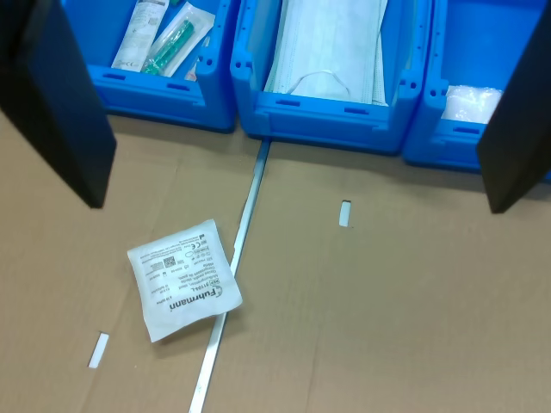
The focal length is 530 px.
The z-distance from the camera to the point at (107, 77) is forty-eight centimetres.
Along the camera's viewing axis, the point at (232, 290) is forty centimetres out.
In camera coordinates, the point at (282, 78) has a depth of fifty-two centimetres.
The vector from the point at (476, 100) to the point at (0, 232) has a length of forty-four centimetres.
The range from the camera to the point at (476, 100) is forty-nine centimetres.
